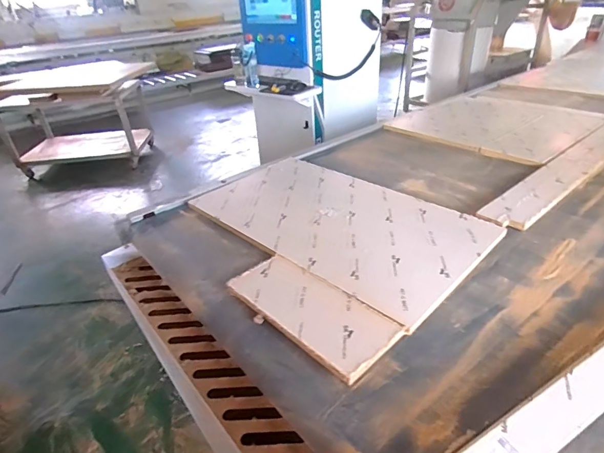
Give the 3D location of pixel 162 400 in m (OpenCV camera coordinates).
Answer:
(-0.672, 0.841, 1.876)

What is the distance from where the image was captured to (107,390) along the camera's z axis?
6.342 feet

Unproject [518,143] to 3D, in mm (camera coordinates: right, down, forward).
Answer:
(895, -342, 1609)

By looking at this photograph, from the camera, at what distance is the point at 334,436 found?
59.4 cm

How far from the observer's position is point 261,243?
40.79 inches

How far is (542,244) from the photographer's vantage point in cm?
99.6

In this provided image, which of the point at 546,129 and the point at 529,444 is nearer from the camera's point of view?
the point at 529,444

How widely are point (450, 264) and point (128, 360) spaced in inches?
74.73

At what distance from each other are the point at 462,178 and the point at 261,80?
5.168 ft

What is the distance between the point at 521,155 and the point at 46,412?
2.445 m

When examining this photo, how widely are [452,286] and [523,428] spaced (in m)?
0.346

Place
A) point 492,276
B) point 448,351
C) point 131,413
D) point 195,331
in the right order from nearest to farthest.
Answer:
point 448,351
point 492,276
point 195,331
point 131,413

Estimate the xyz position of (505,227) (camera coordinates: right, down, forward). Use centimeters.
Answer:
(55.0, 0.4, 105.2)

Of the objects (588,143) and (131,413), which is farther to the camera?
(131,413)

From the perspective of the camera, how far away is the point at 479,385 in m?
0.653

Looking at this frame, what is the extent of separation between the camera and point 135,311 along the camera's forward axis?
1119 millimetres

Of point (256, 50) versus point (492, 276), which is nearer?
point (492, 276)

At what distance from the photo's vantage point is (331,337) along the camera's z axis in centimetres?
73.7

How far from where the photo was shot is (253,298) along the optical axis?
848mm

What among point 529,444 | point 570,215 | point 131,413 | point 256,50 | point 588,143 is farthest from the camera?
point 256,50

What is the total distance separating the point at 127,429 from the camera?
1777 millimetres

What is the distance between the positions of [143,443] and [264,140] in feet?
6.529

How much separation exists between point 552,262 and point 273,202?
0.774 metres
